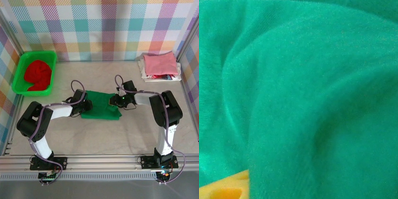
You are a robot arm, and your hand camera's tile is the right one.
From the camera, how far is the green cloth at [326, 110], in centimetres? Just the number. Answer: 6.2
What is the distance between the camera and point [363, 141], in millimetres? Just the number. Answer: 64
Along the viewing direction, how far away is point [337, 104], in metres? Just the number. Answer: 0.063
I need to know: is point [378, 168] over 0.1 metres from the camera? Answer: No.
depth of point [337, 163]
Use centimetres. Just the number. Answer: 6.2
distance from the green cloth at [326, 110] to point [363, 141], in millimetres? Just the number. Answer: 17
